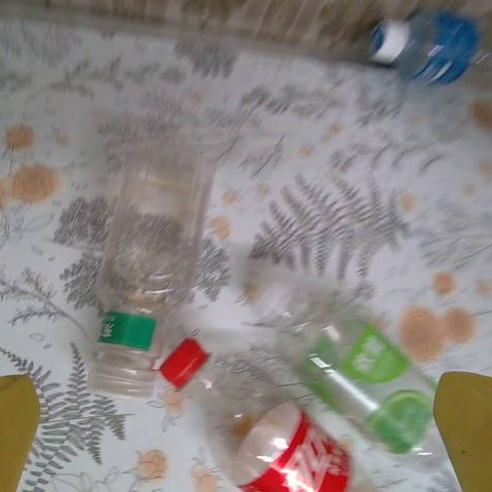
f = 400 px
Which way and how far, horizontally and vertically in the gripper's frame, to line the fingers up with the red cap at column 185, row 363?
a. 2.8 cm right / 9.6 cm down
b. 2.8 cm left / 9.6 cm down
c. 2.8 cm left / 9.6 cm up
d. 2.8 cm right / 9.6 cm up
b.
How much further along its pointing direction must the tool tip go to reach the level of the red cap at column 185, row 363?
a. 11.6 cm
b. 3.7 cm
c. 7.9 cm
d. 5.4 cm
a.
